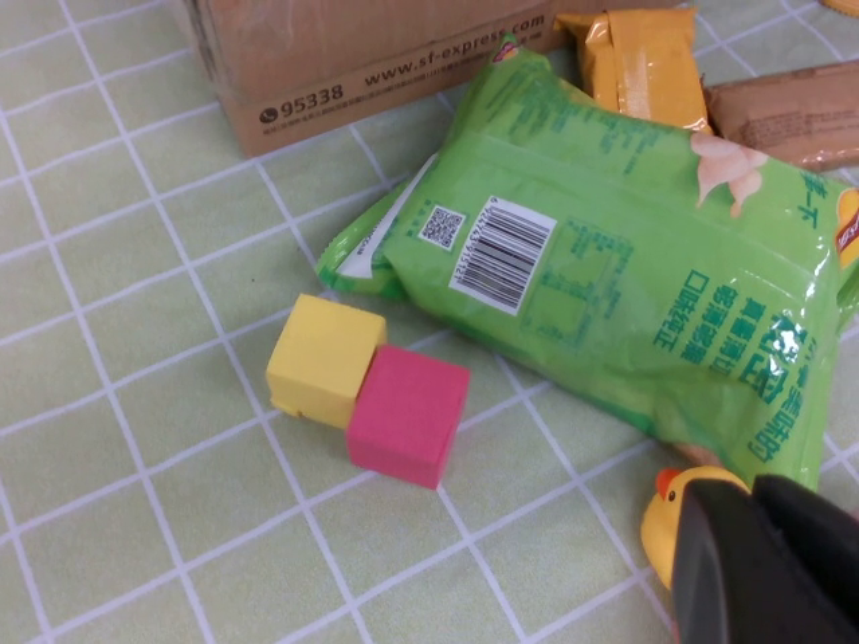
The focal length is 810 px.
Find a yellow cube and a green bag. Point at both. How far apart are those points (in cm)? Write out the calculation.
Yellow cube: pixel (329, 341), depth: about 30.8 cm
Green bag: pixel (663, 269), depth: about 29.2 cm
Difference across the image: about 12.5 cm
Depth difference = 30.8 - 29.2 = 1.6 cm
Distance = sqrt(difference across the image^2 + depth difference^2) = sqrt(12.5^2 + 1.6^2) = 12.6 cm
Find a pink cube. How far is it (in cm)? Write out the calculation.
Location: (410, 405)
Edges: (387, 474), (425, 357)
Apparent size = sqrt((425 - 387)^2 + (474 - 357)^2) = 123 px
Real size: about 4.8 cm
Distance from the camera = focal length * real size / apparent size = 810 * 4.8 / 123 = 31.6 cm
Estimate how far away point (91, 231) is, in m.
0.375
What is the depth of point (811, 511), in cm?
9.8
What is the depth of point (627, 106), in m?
0.385
